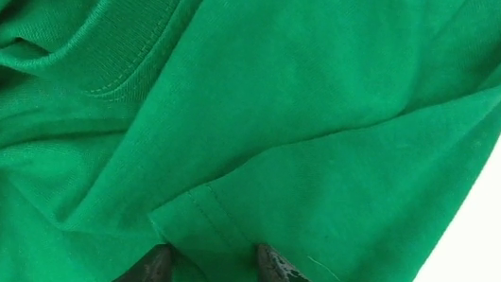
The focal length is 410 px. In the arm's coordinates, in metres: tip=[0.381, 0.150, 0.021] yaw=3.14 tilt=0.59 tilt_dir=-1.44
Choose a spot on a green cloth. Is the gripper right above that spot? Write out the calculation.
Green cloth: pixel (215, 103)
Going straight down, the gripper lands at: (214, 258)
Error right in the picture ≈ 0.002 m
Error up in the picture ≈ 0.055 m
Picture right, in the arm's axes = (cos(yaw), sin(yaw)) = (cos(3.14), sin(3.14)) = (-1.000, 0.002)
Picture up, in the arm's axes = (-sin(yaw), cos(yaw)) = (-0.002, -1.000)
Move = error right · picture right + error up · picture up = 0.002 · (-1.000, 0.002) + 0.055 · (-0.002, -1.000) = (-0.002, -0.055) m
New position = tip + move = (0.381, 0.150) + (-0.002, -0.055) = (0.379, 0.095) m
Length of the move = √((-0.002)² + (-0.055)²) = 0.055 m
Lined up (within 0.02 m)? 0.055 ≥ 0.02, so no
